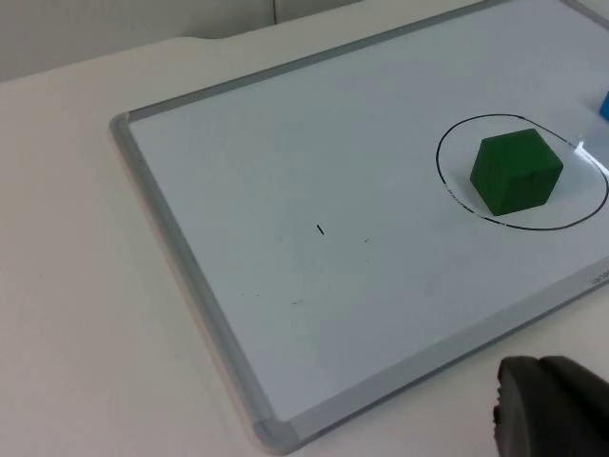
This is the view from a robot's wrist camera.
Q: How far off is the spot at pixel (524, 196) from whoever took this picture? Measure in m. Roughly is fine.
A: 0.50 m
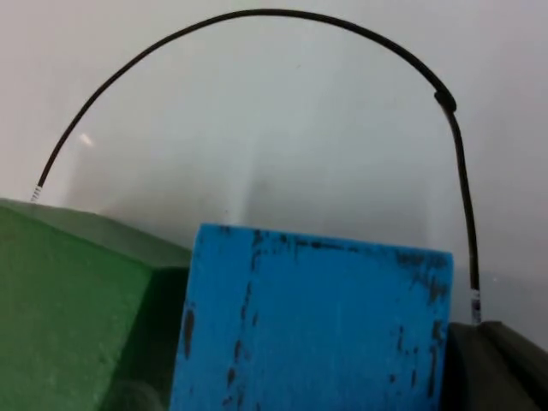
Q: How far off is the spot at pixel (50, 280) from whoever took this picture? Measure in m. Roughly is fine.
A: 0.11 m
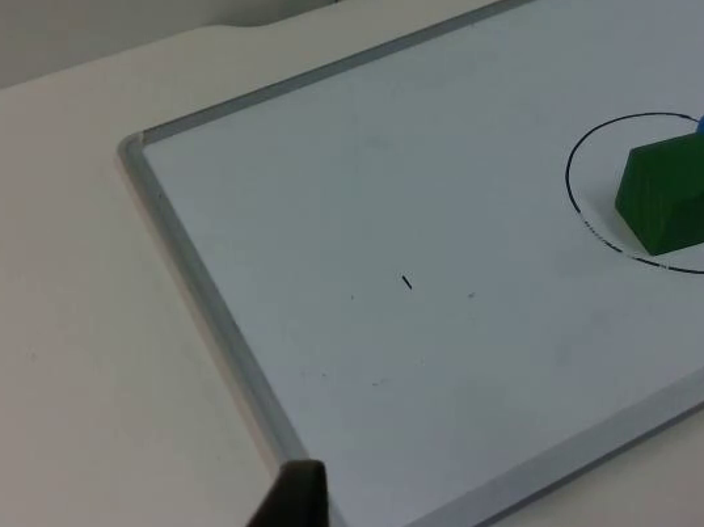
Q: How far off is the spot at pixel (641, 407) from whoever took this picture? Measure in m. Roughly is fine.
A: 0.44 m
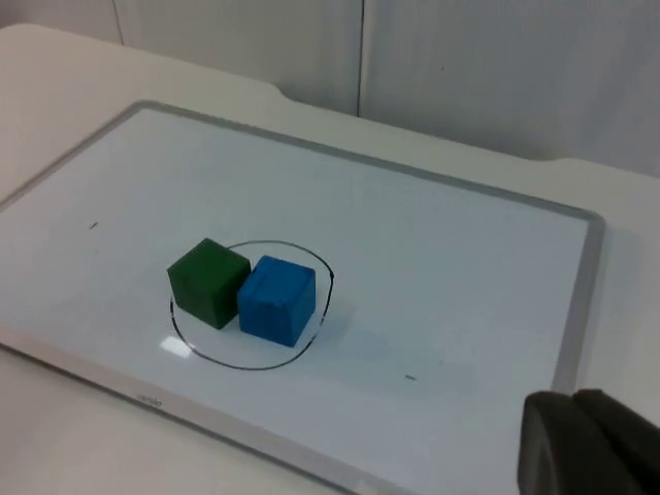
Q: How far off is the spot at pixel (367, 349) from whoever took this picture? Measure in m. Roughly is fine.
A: 0.52 m
